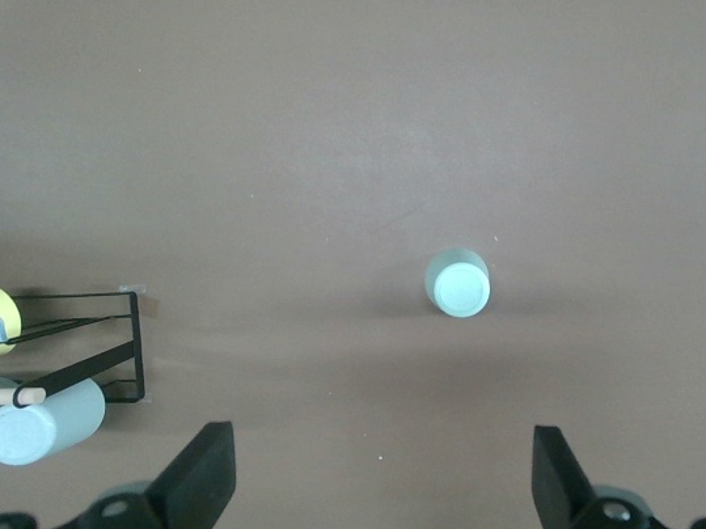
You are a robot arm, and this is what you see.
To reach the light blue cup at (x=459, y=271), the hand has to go right.
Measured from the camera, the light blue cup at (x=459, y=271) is 19.9 inches away.
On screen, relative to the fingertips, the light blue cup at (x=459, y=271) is higher.
